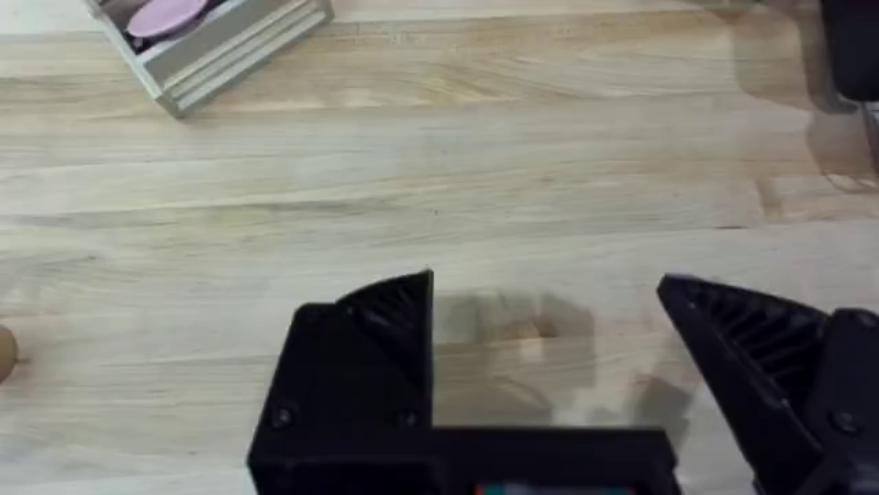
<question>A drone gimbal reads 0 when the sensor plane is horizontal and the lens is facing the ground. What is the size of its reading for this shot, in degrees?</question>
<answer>13</answer>
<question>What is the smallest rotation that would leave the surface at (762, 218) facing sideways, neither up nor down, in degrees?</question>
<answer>90</answer>
